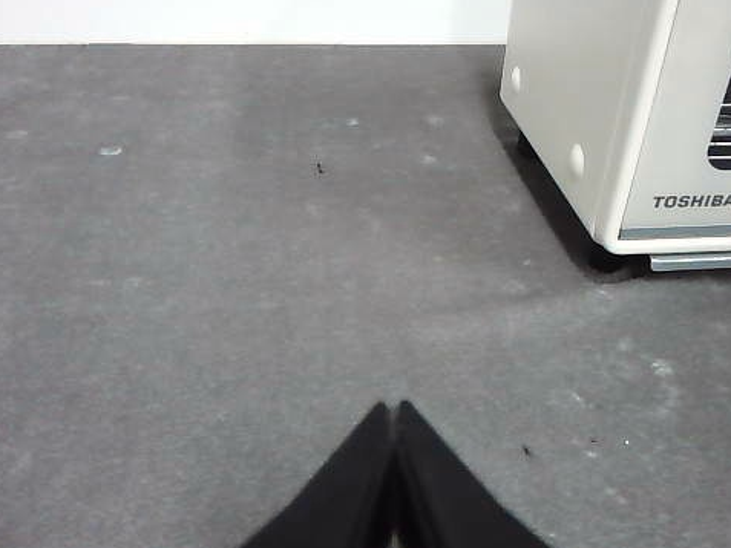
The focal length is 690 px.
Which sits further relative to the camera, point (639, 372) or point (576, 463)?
point (639, 372)

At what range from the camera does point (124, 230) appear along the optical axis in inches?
15.72

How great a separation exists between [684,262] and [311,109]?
1.041 ft

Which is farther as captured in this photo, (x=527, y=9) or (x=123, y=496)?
(x=527, y=9)

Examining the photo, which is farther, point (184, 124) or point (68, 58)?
point (68, 58)

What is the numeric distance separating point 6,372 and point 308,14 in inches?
19.29

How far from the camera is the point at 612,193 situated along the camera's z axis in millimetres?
324

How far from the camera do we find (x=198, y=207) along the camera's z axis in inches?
16.63

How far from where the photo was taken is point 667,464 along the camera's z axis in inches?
10.46

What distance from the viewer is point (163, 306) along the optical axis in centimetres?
34.3

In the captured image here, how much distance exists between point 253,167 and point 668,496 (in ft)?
1.06

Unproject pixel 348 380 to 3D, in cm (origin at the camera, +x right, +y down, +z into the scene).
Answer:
(-0.7, 4.6, 30.2)

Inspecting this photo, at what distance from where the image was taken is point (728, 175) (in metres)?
0.32

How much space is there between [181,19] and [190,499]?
21.50 inches

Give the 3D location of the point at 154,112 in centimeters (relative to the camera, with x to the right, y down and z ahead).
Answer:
(-16.3, -12.5, 54.2)

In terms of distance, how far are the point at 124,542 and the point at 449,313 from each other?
0.17 metres

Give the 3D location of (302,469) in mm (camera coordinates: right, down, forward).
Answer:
(-23, 73, 264)

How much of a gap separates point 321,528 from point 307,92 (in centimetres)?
53.8

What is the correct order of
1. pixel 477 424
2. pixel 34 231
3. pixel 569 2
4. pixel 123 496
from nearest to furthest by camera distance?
pixel 123 496 < pixel 477 424 < pixel 569 2 < pixel 34 231

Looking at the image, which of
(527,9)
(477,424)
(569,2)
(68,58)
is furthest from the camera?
(68,58)

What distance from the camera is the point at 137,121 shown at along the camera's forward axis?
527mm

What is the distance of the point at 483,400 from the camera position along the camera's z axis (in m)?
0.29

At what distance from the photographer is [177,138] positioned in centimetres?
50.5
